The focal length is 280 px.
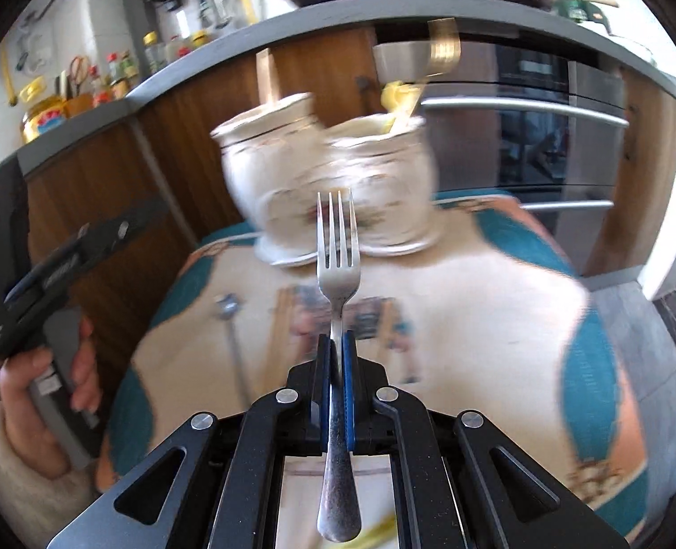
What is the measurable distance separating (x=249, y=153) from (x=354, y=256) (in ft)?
0.365

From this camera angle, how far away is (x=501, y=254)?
8.68 inches

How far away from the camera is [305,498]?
118 mm

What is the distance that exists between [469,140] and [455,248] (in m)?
0.301

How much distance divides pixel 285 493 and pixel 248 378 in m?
0.092

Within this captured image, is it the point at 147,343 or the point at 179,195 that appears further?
the point at 179,195

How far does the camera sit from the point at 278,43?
31.2cm

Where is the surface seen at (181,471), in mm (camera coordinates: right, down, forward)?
(-37, 46, 44)

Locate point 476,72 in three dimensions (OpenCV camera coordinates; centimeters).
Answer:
(23.1, -33.6, 32.2)

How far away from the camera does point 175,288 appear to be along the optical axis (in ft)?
0.960

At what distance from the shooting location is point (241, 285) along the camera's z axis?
0.270 meters

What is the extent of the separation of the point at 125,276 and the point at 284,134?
403 millimetres

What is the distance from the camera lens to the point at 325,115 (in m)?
0.403

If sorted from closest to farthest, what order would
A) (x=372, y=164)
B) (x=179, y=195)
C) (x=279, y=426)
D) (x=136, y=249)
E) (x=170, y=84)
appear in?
(x=279, y=426) → (x=372, y=164) → (x=170, y=84) → (x=136, y=249) → (x=179, y=195)

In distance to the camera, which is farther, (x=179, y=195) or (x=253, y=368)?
(x=179, y=195)

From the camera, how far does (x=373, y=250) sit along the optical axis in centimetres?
23.7

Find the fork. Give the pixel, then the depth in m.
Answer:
[339,280], 0.155 m

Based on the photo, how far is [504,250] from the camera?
0.223m
